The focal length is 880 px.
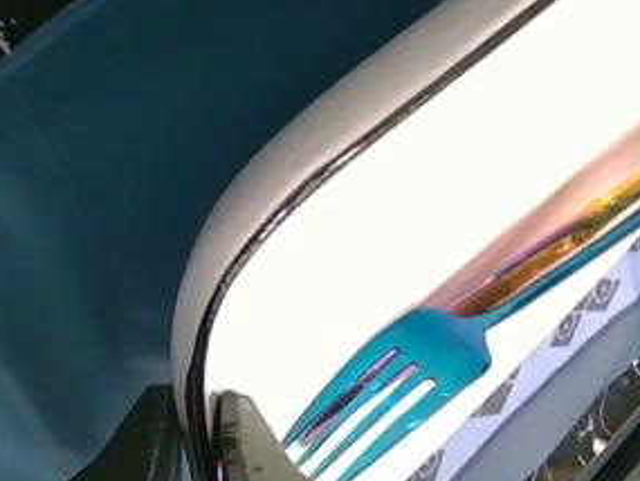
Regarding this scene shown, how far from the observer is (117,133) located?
200 mm

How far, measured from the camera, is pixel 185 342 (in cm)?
13.4

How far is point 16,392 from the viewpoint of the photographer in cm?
20.5

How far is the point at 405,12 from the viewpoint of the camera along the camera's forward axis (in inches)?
9.74

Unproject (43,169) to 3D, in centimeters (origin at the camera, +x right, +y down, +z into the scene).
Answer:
(-6.1, -1.6, 19.0)

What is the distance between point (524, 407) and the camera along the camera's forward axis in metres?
0.372

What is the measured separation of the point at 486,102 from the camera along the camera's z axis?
19.8 cm

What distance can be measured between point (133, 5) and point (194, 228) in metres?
0.059

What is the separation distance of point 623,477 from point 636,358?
0.273ft

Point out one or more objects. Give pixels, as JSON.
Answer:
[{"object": "fork", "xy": [405, 378]}]

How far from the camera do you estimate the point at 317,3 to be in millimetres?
226

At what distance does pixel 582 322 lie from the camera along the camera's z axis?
0.376 metres

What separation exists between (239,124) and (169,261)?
3.9 cm

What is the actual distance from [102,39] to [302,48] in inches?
2.25

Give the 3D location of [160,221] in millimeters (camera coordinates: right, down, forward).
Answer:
(-40, -5, 216)
